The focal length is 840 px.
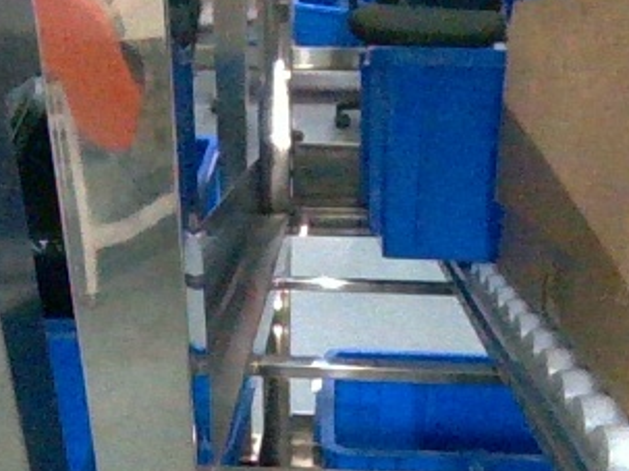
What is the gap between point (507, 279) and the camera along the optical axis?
0.650 meters

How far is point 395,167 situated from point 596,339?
1.030 ft

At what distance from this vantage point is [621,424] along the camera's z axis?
0.376 meters

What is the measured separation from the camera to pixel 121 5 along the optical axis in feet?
0.770

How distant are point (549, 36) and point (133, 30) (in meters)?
0.360

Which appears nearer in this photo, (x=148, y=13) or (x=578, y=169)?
(x=148, y=13)

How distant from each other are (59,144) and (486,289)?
0.459m

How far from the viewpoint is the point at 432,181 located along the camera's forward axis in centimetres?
71.1

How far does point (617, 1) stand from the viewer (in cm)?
41.1

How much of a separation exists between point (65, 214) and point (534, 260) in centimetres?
39.2

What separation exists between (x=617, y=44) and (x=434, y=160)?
0.302 metres

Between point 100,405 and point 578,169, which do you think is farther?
point 578,169

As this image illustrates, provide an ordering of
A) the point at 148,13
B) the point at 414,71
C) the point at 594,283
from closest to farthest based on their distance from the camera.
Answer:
1. the point at 148,13
2. the point at 594,283
3. the point at 414,71

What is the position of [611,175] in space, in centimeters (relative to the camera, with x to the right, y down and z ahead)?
(14.4, -2.8, 41.3)

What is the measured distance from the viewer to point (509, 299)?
598 mm

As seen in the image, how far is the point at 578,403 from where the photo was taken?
40.6cm

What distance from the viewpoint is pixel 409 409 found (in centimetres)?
110.3

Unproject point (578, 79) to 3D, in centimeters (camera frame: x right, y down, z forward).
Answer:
(14.4, -8.4, 46.9)

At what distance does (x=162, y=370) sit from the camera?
0.279 m

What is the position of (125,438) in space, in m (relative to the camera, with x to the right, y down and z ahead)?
(-0.067, 0.072, 0.289)

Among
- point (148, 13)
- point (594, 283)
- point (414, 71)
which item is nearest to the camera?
point (148, 13)

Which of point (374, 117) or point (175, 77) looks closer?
point (175, 77)

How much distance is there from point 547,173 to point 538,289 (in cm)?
7.9
